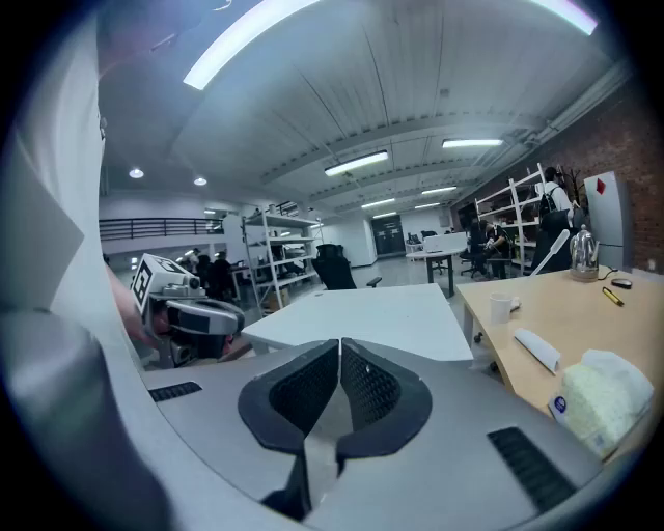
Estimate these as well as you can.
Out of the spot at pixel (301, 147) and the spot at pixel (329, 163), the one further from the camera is the spot at pixel (329, 163).
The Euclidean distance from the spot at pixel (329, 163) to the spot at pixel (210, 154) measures 2.29 meters.
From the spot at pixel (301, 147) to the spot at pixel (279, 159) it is 0.52 meters.
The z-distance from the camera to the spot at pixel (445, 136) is 2.15 meters.
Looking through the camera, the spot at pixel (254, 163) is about 2.48 meters away.
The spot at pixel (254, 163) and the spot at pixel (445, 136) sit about 3.71 meters from each other.
